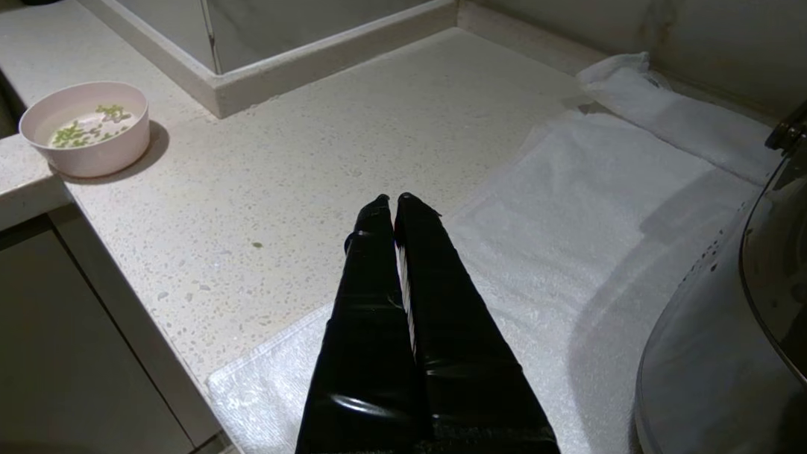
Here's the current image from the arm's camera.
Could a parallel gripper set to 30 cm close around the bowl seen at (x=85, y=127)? Yes
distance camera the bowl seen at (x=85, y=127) The camera is 50.3 cm from the bowl seen at (x=85, y=127).
